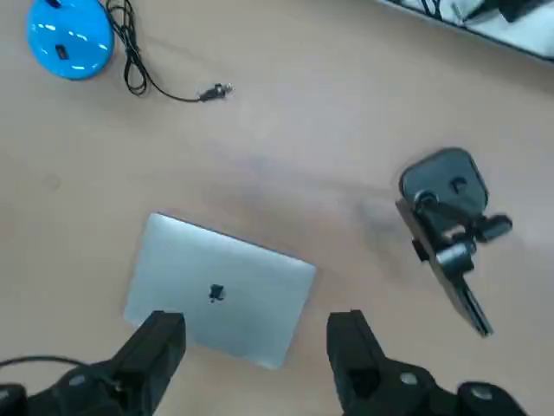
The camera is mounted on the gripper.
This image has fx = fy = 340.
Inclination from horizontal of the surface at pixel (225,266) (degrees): 0 deg
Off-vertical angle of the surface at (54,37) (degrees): 88 deg
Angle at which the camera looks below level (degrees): 82 deg
